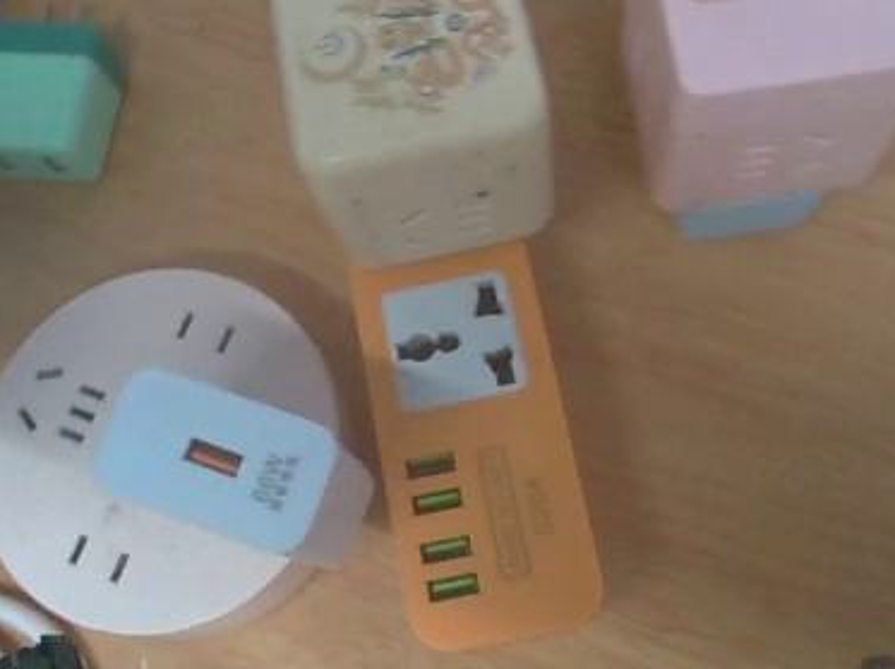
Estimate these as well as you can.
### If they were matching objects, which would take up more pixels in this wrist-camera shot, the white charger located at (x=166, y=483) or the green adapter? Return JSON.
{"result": "the white charger"}

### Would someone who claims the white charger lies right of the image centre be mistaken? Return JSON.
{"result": "yes"}

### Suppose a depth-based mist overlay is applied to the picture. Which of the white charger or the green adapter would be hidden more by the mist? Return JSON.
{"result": "the green adapter"}

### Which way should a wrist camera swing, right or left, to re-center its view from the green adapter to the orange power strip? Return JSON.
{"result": "right"}

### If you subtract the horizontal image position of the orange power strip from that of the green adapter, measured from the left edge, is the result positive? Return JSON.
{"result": "no"}

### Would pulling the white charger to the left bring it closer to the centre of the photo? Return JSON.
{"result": "no"}

